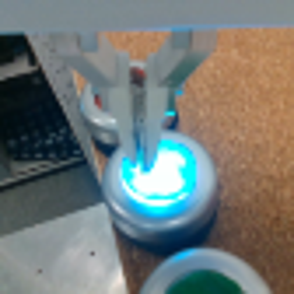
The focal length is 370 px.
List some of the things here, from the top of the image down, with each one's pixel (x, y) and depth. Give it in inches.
1. black keyboard: [40, 131]; 74.0 in
2. silver round push light: [162, 204]; 7.7 in

